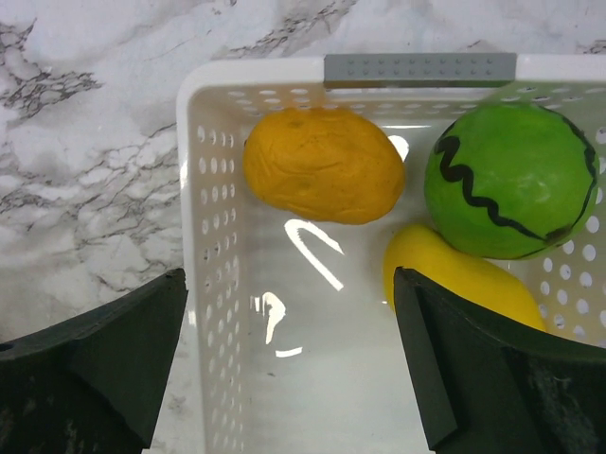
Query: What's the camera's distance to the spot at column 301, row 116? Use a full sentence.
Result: Relative to the camera, the spot at column 301, row 116 sits at a depth of 19.0 cm.
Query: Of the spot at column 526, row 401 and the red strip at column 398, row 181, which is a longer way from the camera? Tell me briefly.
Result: There isn't a red strip in this view.
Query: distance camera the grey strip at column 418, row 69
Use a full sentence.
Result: The range from the camera to the grey strip at column 418, row 69 is 15.4 cm.
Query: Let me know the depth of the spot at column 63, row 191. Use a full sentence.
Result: The camera is separated from the spot at column 63, row 191 by 25.7 cm.
